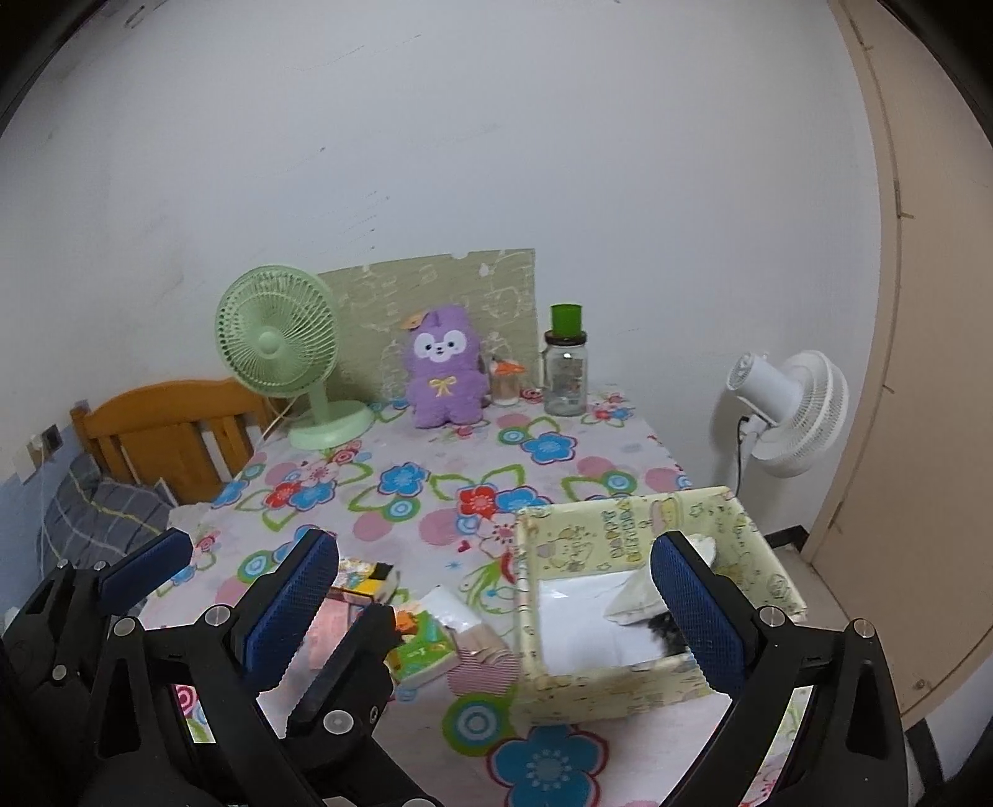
Is it the green desk fan at (274,323) or the green lid that's farther from the camera? Use a full sentence.
Between the green desk fan at (274,323) and the green lid, the greater distance from the camera belongs to the green lid.
Test: the purple plush toy width greater than 63 millimetres?
yes
Estimate depth: the white floor fan at (798,401). (Unit: millimeters) A rough figure will do. Use a full sentence.
The range from the camera to the white floor fan at (798,401) is 598 millimetres.
Find the distance between the purple plush toy and the camera. (Unit: millimeters) A rough figure will do. Use a full sentence.
From the viewpoint of this photo, the purple plush toy is 637 millimetres away.
